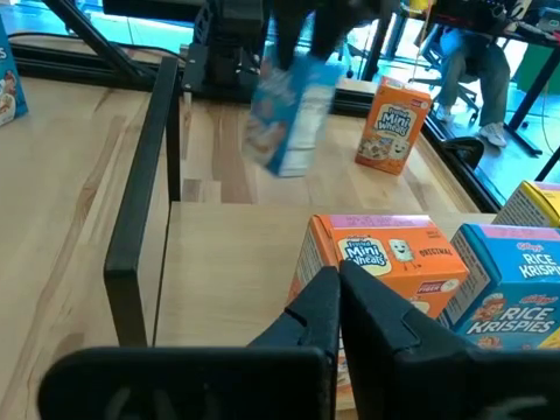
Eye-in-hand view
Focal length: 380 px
Of the surface at (251, 70) and the surface at (279, 264), the camera is farther from the surface at (251, 70).
Of the surface at (27, 212) and the surface at (170, 372), the camera is farther from the surface at (27, 212).
Of the surface at (139, 312) and the surface at (251, 19), the camera is farther from the surface at (251, 19).
The distance between the camera and the surface at (324, 84) comes out to 36.7 centimetres.
distance from the surface at (324, 84) to the surface at (27, 212) is roughly 31.8 centimetres
